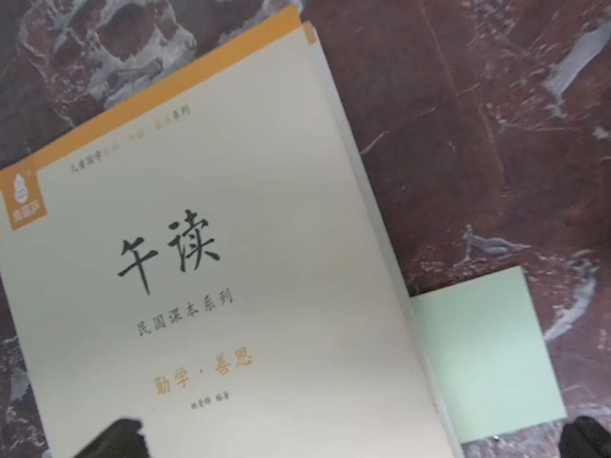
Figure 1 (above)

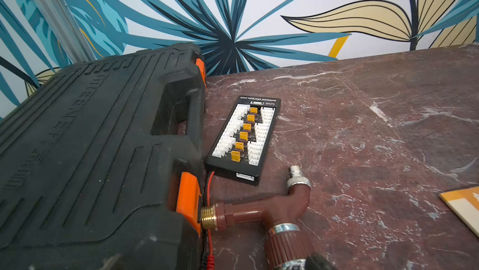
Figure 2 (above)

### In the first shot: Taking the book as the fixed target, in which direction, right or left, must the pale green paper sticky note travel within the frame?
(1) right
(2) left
(2) left

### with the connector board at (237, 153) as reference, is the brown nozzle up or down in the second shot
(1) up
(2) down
(2) down

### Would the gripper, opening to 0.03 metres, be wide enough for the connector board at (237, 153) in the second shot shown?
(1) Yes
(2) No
(2) No

